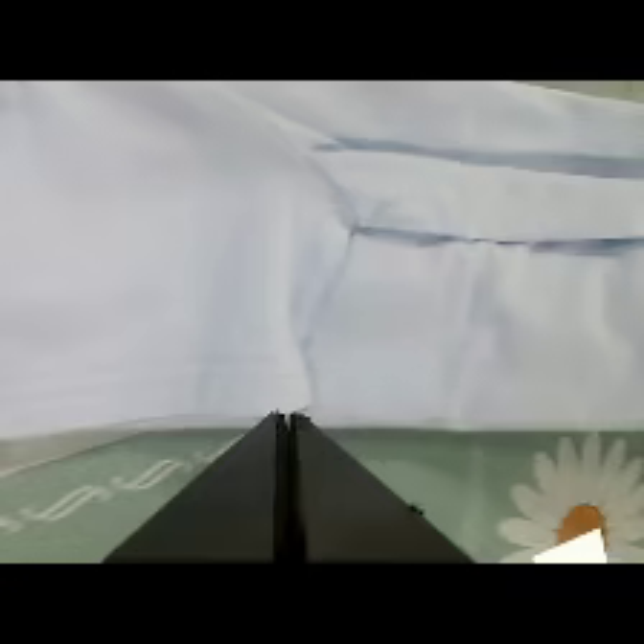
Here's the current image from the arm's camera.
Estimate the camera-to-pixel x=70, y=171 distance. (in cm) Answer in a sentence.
It's 27.8 cm away.
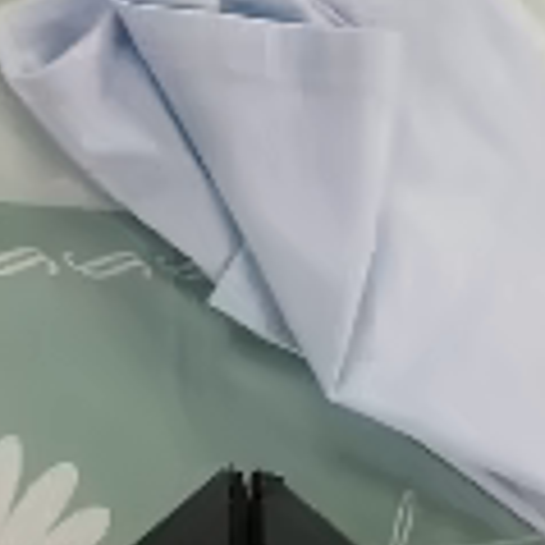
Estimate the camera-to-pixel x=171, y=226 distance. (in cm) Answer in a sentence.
It's 38.5 cm away.
